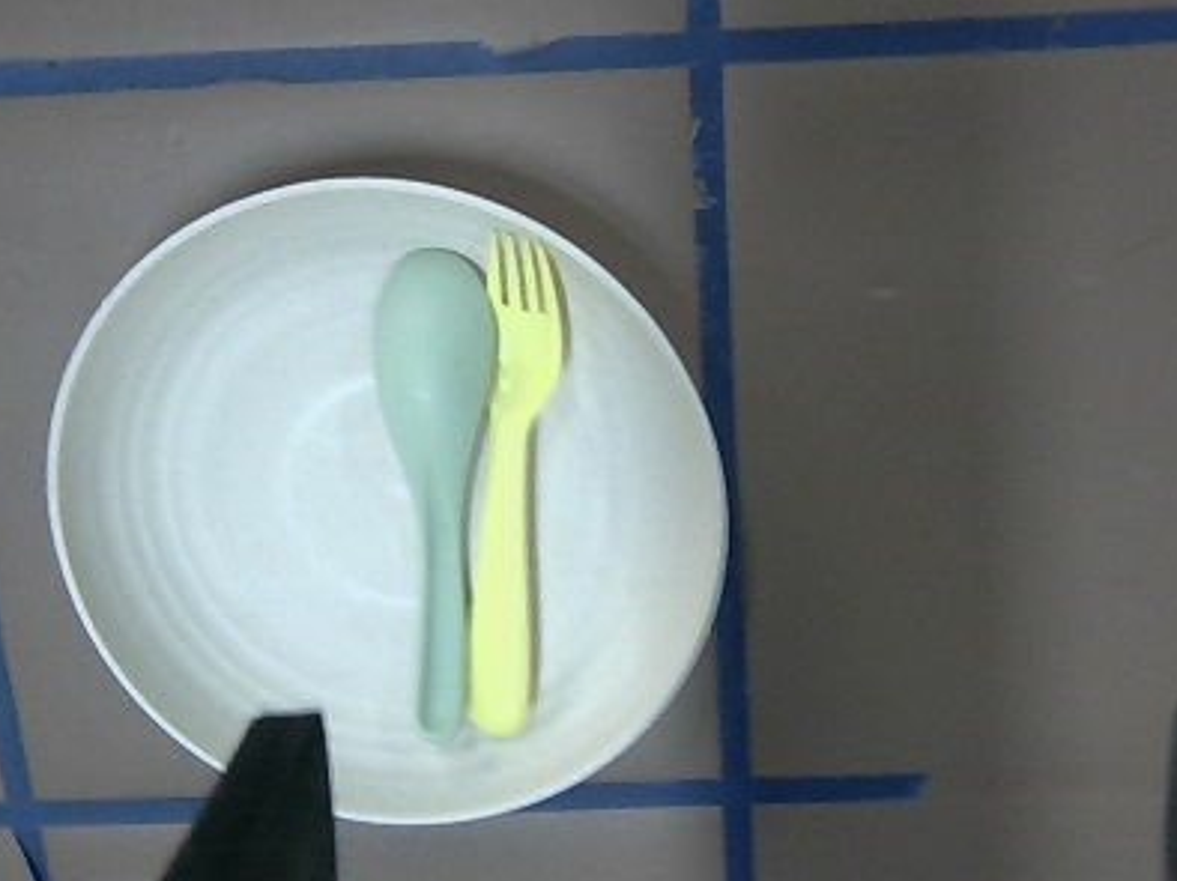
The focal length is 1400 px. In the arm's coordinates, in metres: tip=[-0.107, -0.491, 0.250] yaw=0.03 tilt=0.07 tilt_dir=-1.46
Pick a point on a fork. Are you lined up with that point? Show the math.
Fork: at (524, 291)
Where the gripper would land: (699, 282)
Offset right in the image ≈ -0.052 m
Offset up in the image ≈ 0.000 m
Image right, in the arm's axes = (cos(yaw), sin(yaw)) = (cos(0.03), sin(0.03)) = (1.000, 0.030)
Image up, in the arm's axes = (-sin(yaw), cos(yaw)) = (-0.030, 1.000)
Move = offset right × image right + offset up × image up = -0.052 × (1.000, 0.030) + 0.000 × (-0.030, 1.000) = (-0.052, -0.002) m
Goal = tip + move = (-0.107, -0.491) + (-0.052, -0.002) = (-0.159, -0.493) m
Length of the move = √((-0.052)² + (-0.002)²) = 0.052 m
Lined up (within 0.02 m)? 0.052 ≥ 0.02, so no
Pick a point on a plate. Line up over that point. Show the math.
Plate: at (234, 524)
Where the gripper would land: (699, 282)
Offset right in the image ≈ -0.147 m
Offset up in the image ≈ -0.075 m
Image right, in the arm's axes = (cos(yaw), sin(yaw)) = (cos(0.03), sin(0.03)) = (1.000, 0.030)
Image up, in the arm's axes = (-sin(yaw), cos(yaw)) = (-0.030, 1.000)
Move = offset right × image right + offset up × image up = -0.147 × (1.000, 0.030) + (-0.075) × (-0.030, 1.000) = (-0.145, -0.079) m
Goal = tip + move = (-0.107, -0.491) + (-0.145, -0.079) = (-0.252, -0.570) m
Length of the move = √((-0.145)² + (-0.079)²) = 0.165 m
Lined up already (within 0.02 m)? 0.165 ≥ 0.02, so no
